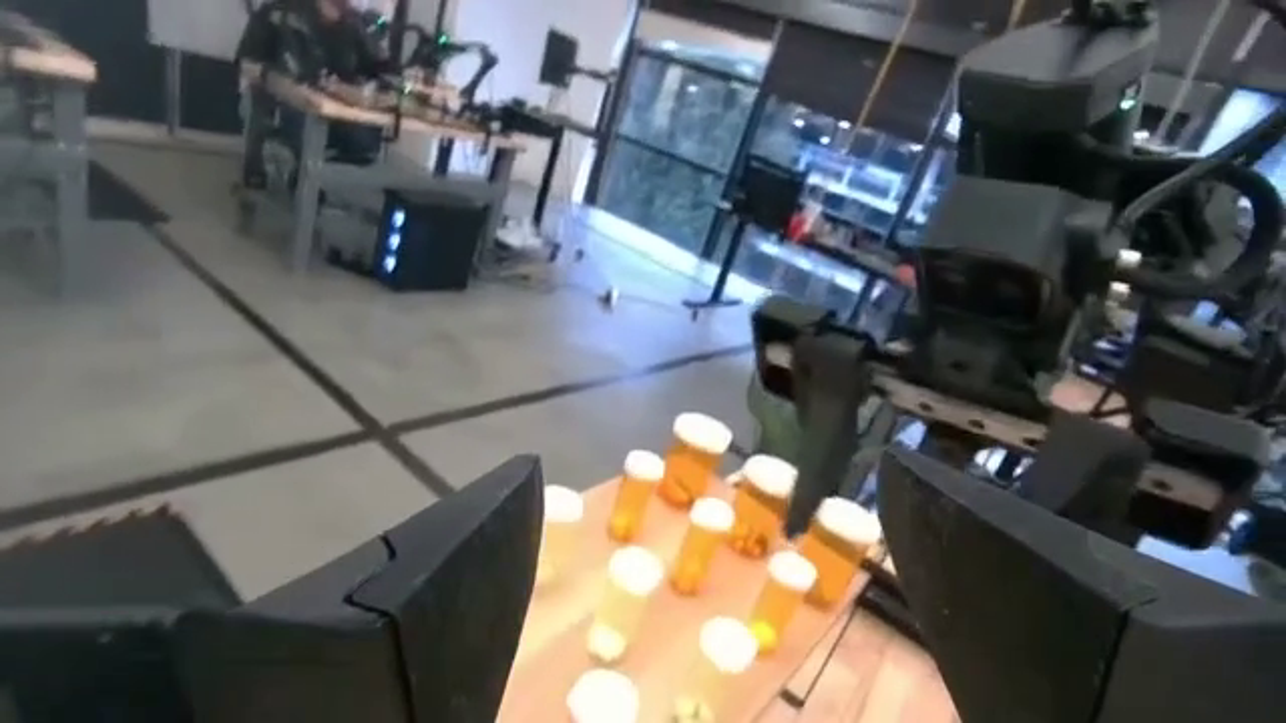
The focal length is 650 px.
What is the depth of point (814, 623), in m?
0.447
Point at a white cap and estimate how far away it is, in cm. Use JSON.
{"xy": [698, 428], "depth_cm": 51.0}
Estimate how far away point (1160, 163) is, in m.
0.260
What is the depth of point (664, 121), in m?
5.137
